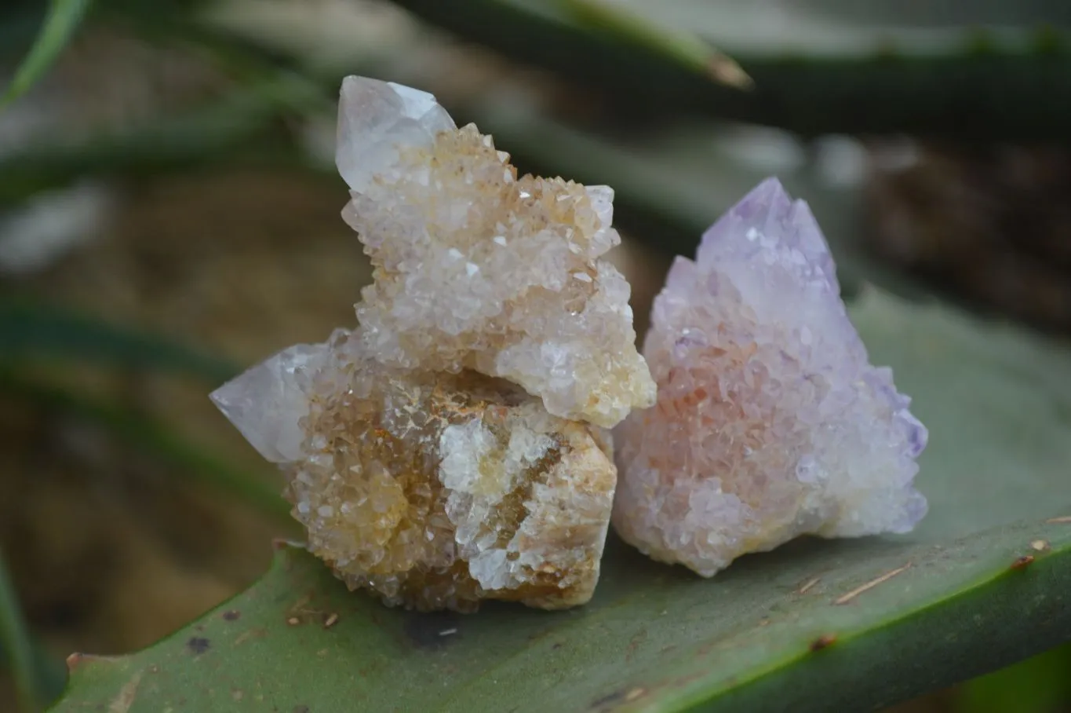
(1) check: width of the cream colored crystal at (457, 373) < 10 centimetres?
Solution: Yes.
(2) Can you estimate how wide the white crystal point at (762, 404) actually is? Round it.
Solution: About 3 centimetres.
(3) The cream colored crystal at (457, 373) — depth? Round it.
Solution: About 17 centimetres.
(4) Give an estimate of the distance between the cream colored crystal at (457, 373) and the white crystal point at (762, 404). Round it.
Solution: About 3 centimetres.
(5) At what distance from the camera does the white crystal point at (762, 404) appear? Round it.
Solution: About 17 centimetres.
